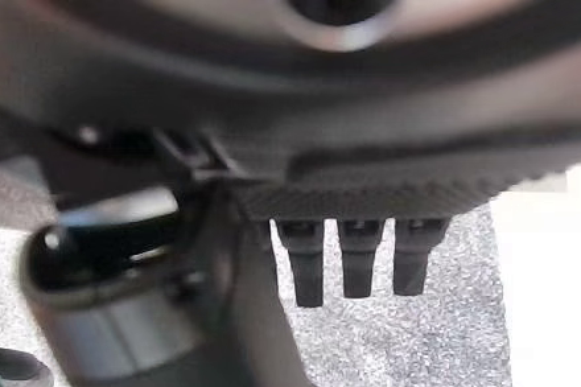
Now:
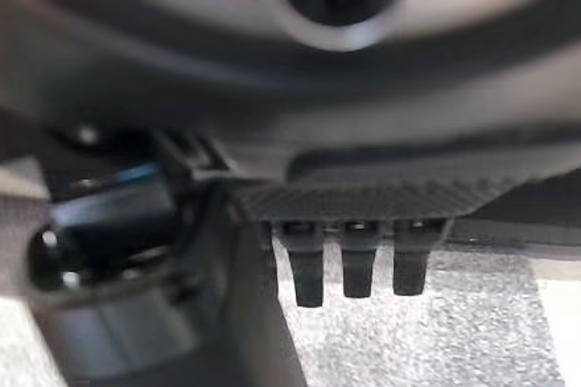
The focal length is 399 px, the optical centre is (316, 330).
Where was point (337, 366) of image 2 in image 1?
hidden
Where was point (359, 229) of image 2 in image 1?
on the gripper
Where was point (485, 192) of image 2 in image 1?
on the gripper
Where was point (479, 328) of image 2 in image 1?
hidden
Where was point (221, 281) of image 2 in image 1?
on the gripper
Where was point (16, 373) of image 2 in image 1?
hidden
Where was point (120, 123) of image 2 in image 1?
on the gripper
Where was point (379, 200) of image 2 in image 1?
on the gripper
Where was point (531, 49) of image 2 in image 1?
on the gripper
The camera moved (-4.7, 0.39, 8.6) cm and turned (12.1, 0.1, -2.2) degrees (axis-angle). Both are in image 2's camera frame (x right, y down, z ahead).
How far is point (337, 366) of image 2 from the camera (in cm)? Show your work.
In image 1: hidden, so can't triangulate
Depth ≈ 54.2 cm
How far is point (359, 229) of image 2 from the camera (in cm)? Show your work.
In image 1: it moves with the camera, so can't triangulate
Depth ≈ 12.8 cm
